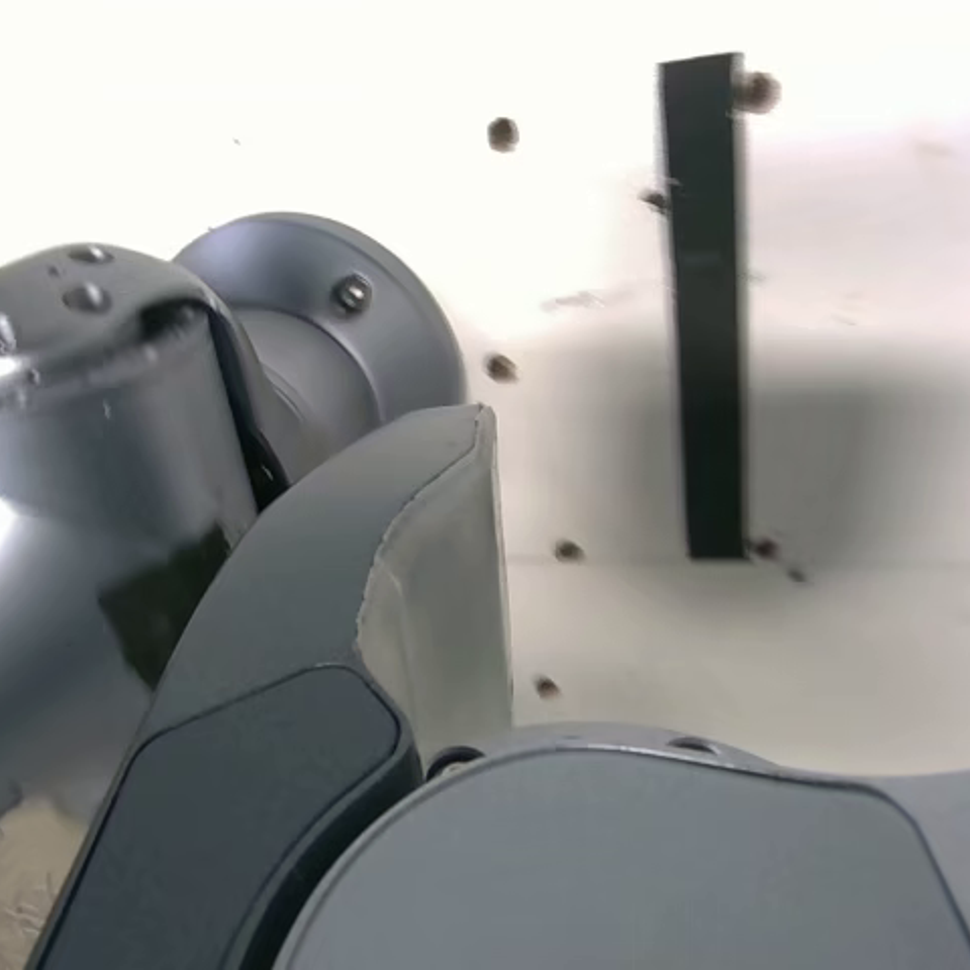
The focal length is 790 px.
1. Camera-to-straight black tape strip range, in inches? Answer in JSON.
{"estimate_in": 8.7}
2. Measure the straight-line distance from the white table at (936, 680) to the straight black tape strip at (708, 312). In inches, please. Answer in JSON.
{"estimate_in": 6.1}
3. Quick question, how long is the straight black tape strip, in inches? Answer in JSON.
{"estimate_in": 5.8}
